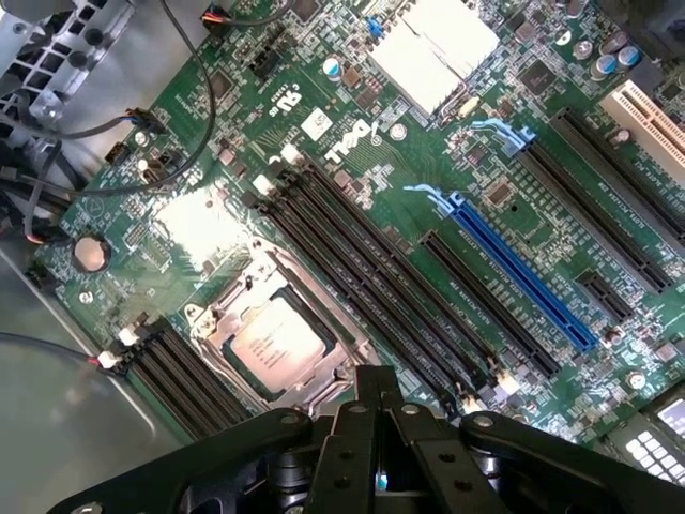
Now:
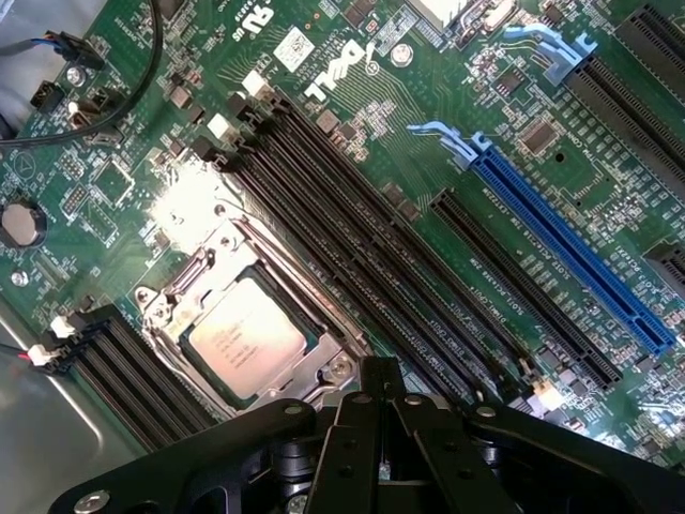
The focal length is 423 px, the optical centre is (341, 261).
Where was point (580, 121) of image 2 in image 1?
[527, 183]
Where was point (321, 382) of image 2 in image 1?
[336, 378]
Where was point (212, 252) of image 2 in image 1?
[250, 277]
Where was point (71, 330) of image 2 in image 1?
[135, 339]
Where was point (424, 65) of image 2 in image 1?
[415, 140]
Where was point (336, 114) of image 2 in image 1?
[349, 173]
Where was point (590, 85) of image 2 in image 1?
[532, 160]
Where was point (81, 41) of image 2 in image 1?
[148, 112]
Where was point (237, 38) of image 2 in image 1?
[272, 114]
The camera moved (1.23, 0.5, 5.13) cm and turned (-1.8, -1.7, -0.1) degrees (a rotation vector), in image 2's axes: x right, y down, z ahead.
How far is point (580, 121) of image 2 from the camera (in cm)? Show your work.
Match in image 1: (527, 183)
Lens distortion: small
Corrected for the turn = (527, 183) rotated by (1.8, 1.7, 0.1) degrees = (544, 168)
Shift in y = 168 − 121 = 47 px
Pixels from centre = 168 − 261 = -93 px
Depth = (focal length × move down − pixels from centre × move ahead) / shift = (423 × 0.5 − (-93) × 5.13) / 47 = (211.5 − (-477.09)) / 47 = 688.59 / 47 = 14.7 cm
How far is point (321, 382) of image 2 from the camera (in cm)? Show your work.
Match in image 1: (336, 378)
Lens distortion: small
Corrected for the turn = (336, 378) rotated by (1.8, 1.7, 0.1) degrees = (348, 364)
Shift in x = 348 − 321 = 27 px
Pixels from centre = 348 − 341 = 7 px
Depth = (focal length × move right − pixels from centre × move ahead) / shift = (423 × 1.23 − 7 × 5.13) / 27 = (520.29 − 35.91) / 27 = 484.38 / 27 = 17.9 cm
